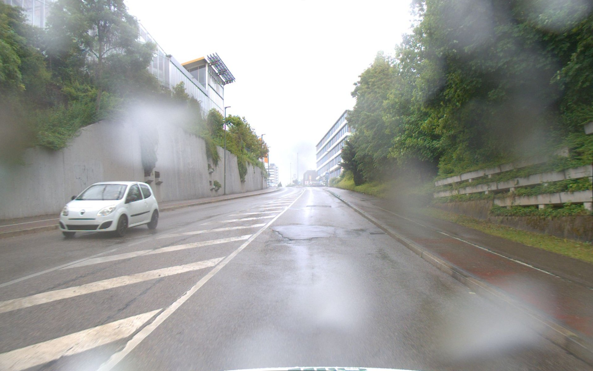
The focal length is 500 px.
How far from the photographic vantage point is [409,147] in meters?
30.0

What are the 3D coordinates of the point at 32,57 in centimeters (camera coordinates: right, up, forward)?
(-1307, 579, 2422)

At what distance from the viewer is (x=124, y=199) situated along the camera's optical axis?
1403 centimetres

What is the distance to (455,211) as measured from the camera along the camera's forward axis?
22089 millimetres

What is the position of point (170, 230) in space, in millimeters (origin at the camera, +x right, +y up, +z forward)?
(-3889, -1371, 14846)

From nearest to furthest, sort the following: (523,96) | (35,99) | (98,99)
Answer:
(523,96) → (35,99) → (98,99)

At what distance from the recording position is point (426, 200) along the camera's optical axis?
27.6 m

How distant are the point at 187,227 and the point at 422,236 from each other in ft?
24.9

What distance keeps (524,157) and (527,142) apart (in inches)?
85.9

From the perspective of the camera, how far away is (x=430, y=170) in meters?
33.3

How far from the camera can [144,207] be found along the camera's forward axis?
48.7 ft

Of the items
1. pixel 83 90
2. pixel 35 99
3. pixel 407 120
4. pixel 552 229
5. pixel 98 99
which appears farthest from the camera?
pixel 407 120

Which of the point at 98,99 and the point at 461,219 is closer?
the point at 461,219

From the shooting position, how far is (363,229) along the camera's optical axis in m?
16.3

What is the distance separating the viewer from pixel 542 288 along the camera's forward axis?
6554mm

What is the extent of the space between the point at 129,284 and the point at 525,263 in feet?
21.4

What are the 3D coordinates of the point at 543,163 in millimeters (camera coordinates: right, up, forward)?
(7152, 548, 14753)

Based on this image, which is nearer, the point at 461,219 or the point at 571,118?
the point at 571,118

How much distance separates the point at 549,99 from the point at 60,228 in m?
15.5

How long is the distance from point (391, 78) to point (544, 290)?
3772 cm

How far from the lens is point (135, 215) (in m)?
14.2

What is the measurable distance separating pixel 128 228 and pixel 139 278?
6.44 meters
